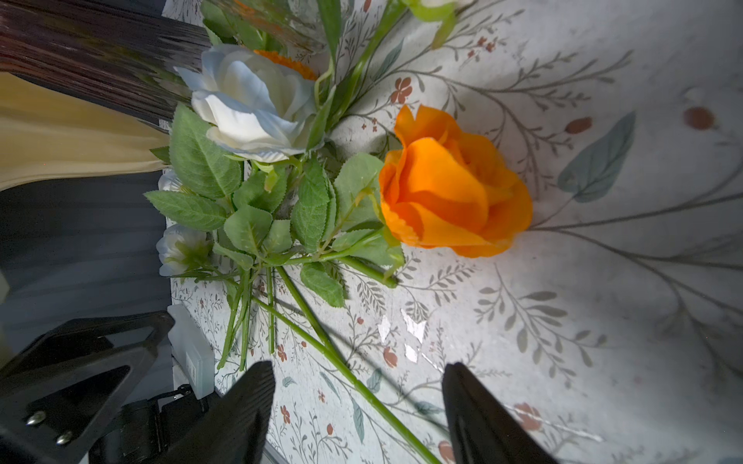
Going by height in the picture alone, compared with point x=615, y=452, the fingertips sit higher.
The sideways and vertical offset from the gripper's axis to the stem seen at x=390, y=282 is 1.9 centimeters to the right and 2.1 centimeters down.
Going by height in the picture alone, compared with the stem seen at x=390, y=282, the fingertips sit lower.
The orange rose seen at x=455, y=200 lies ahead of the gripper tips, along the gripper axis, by 2.6 centimeters.
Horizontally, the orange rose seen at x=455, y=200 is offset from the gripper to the right.
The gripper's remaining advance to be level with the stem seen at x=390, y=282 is 7.8 centimeters.
